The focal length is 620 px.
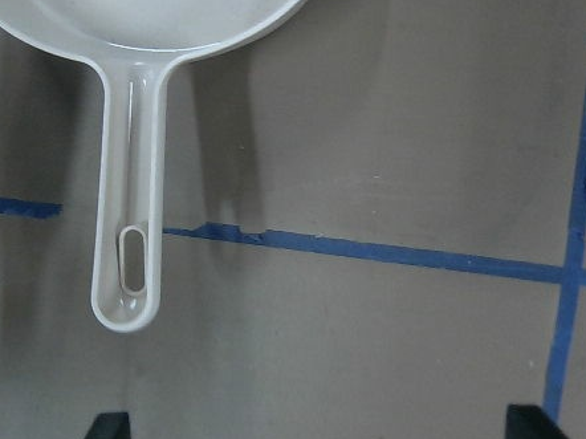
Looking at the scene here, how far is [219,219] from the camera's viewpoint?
1.186 ft

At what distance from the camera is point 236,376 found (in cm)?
36.9

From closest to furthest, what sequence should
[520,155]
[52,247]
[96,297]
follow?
1. [96,297]
2. [520,155]
3. [52,247]

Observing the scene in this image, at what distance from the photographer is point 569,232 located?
347mm

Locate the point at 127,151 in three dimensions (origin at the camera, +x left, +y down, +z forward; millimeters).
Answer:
(80, -33, 297)

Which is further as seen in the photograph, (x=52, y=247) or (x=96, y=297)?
(x=52, y=247)

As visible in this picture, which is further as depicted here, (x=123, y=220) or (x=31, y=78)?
(x=31, y=78)

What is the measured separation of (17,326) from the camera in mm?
378

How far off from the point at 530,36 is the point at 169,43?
0.201 meters

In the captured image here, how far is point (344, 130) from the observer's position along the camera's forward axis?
351mm

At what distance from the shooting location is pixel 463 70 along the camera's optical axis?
13.49 inches

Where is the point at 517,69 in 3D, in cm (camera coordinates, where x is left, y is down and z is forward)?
(-12.3, -8.2, 34.0)

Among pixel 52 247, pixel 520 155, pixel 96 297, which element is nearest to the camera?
pixel 96 297

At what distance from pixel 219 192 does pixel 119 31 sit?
0.362ft

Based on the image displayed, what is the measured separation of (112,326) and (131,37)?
17.2 centimetres

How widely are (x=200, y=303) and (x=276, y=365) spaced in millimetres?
58

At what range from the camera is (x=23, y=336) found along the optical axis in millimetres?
378

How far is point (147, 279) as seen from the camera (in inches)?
11.13

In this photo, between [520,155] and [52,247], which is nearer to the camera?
[520,155]

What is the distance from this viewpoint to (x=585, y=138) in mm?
341

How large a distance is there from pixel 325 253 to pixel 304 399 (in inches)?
3.45

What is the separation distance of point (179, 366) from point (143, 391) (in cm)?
2.8

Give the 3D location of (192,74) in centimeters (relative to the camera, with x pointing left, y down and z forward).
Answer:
(5.8, -8.4, 35.5)
